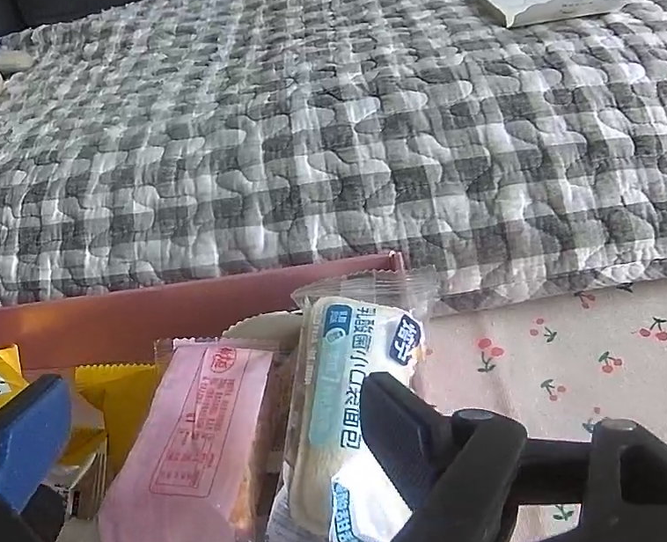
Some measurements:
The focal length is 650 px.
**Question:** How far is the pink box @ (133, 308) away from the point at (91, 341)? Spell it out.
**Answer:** Three centimetres

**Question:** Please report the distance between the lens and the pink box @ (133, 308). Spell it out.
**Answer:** Twenty-nine centimetres

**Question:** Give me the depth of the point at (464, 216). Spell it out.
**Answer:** Thirty centimetres

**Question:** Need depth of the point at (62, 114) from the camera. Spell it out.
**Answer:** Forty-four centimetres

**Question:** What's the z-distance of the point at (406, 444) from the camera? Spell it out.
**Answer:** Eleven centimetres

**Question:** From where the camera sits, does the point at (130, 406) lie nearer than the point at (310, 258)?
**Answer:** Yes

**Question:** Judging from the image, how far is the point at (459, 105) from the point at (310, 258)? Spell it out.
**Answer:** Eleven centimetres

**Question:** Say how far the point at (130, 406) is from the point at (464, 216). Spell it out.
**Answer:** Seventeen centimetres

